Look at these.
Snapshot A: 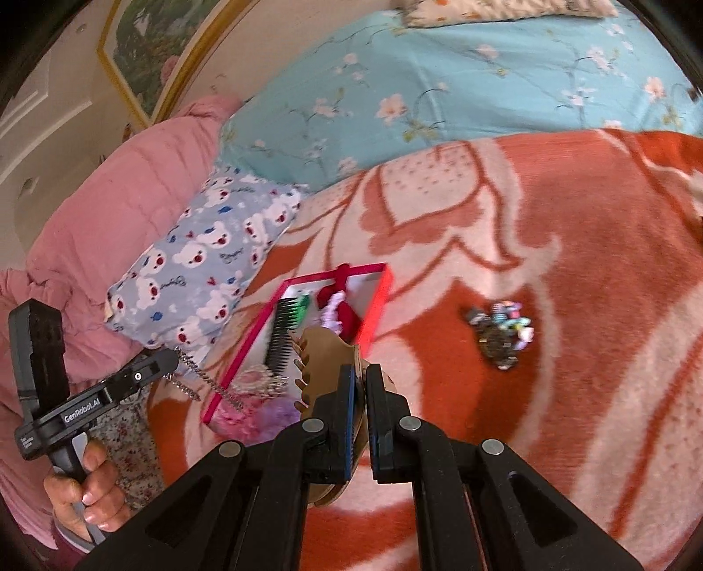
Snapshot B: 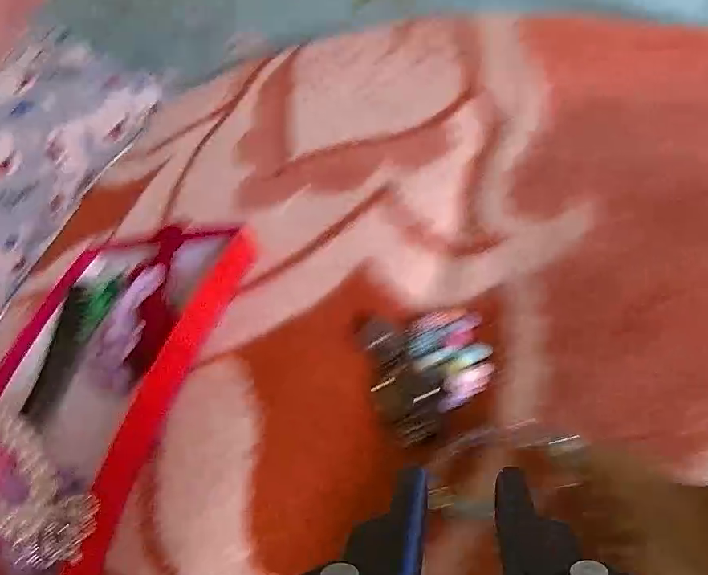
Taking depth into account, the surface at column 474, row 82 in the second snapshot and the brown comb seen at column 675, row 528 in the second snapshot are 39.5 cm apart.
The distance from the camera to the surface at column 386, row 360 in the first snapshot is 29.3 cm.
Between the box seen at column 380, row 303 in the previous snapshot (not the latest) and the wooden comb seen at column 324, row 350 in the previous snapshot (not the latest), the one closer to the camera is the wooden comb.
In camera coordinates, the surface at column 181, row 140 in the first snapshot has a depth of 56.7 cm.
